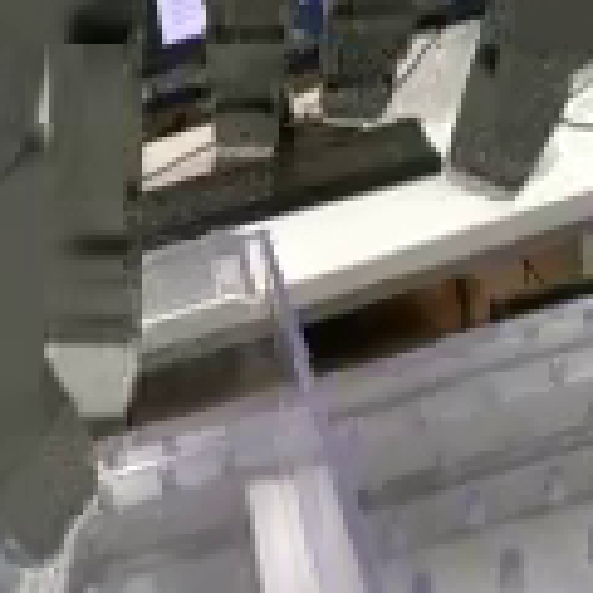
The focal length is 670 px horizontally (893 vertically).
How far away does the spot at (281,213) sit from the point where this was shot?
720 mm
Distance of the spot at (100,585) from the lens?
203 mm
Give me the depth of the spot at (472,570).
187 mm
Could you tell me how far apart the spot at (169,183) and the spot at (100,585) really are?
693 mm
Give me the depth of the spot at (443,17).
883 mm
